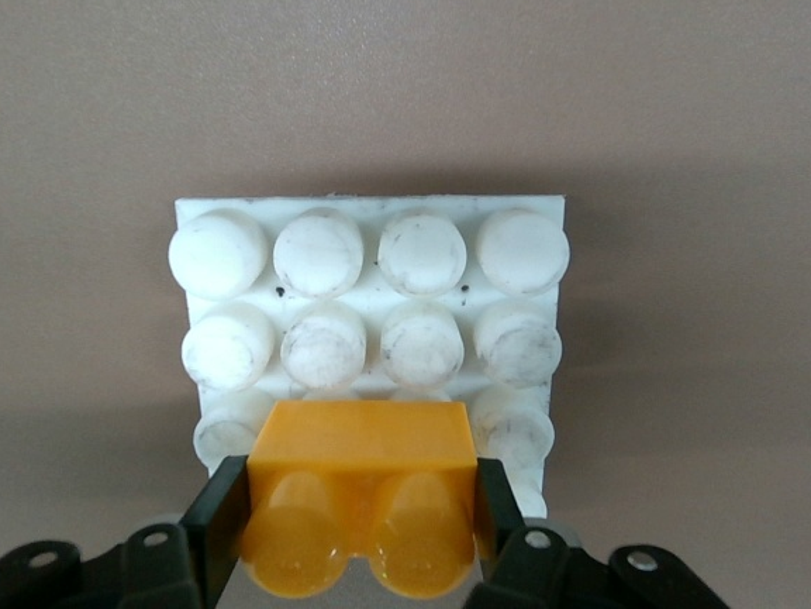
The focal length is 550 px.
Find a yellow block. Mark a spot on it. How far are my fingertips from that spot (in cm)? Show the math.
Where the fingertips would meet: at (363, 483), depth ≈ 16.4 cm
Yellow block: at (362, 475), depth ≈ 13.9 cm
Ahead = object depth − fingertip depth = 13.9 − 16.4 = -2.5 cm
Right of the fingertips ≈ 0.1 cm
Down from the fingertips ≈ -1.1 cm
Total distance = √(ahead² + right² + down²) = √((-2.5)² + 0.1² + (-1.1)²) = 2.7 cm
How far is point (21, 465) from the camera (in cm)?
21.4
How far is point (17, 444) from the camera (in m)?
0.211
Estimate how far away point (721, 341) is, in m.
0.201
